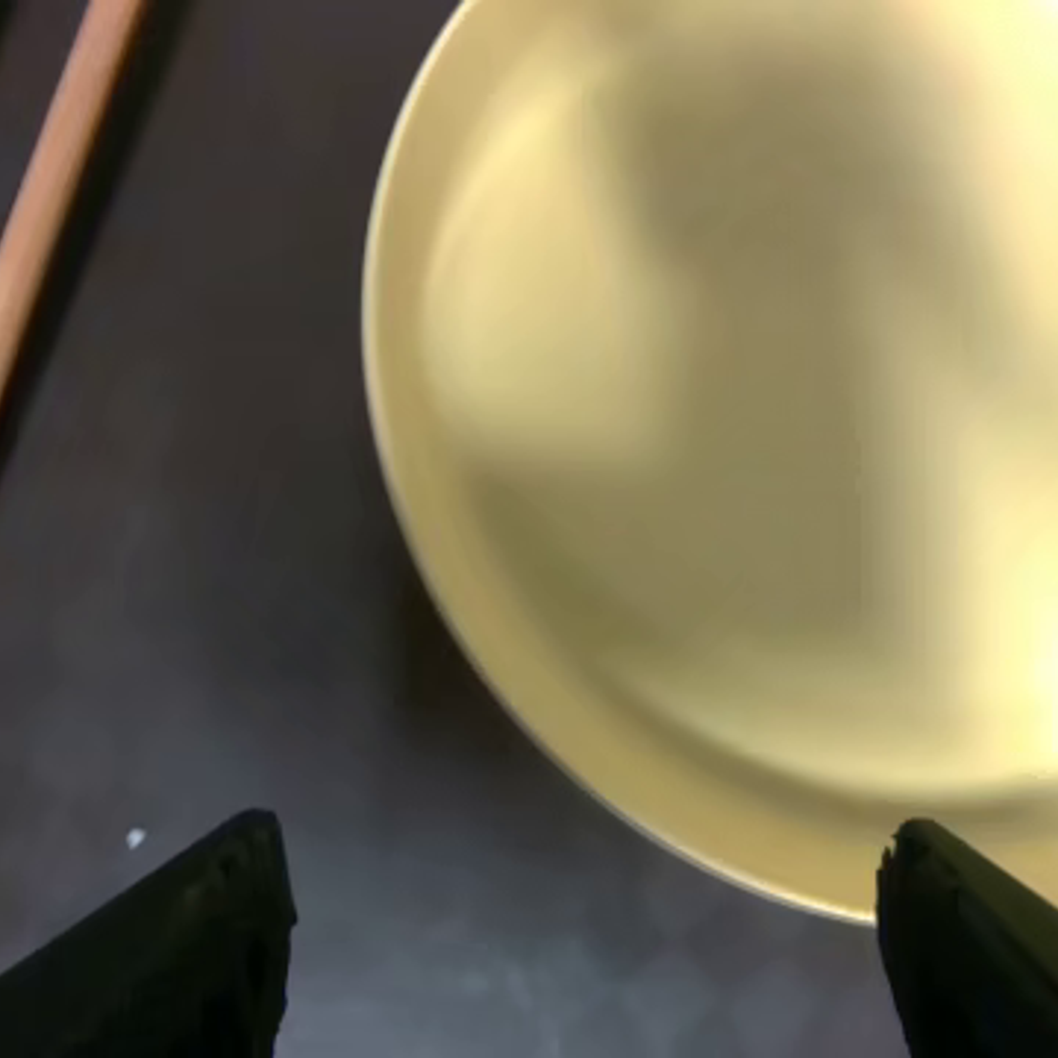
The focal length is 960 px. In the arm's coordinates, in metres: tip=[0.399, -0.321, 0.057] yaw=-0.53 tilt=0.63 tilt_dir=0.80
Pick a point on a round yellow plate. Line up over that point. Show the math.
Round yellow plate: at (912, 362)
Going straight down, the gripper lands at: (519, 798)
Error right in the picture ≈ 0.068 m
Error up in the picture ≈ 0.074 m
Picture right, in the arm's axes = (cos(yaw), sin(yaw)) = (cos(-0.53), sin(-0.53)) = (0.863, -0.506)
Picture up, in the arm's axes = (-sin(yaw), cos(yaw)) = (0.506, 0.863)
Move = error right × picture right + error up × picture up = 0.068 × (0.863, -0.506) + 0.074 × (0.506, 0.863) = (0.096, 0.029) m
New position = tip + move = (0.399, -0.321) + (0.096, 0.029) = (0.495, -0.292) m
Length of the move = √(0.096² + 0.029²) = 0.100 m
Lined up to begin with (within 0.02 m)? 0.100 ≥ 0.02, so no
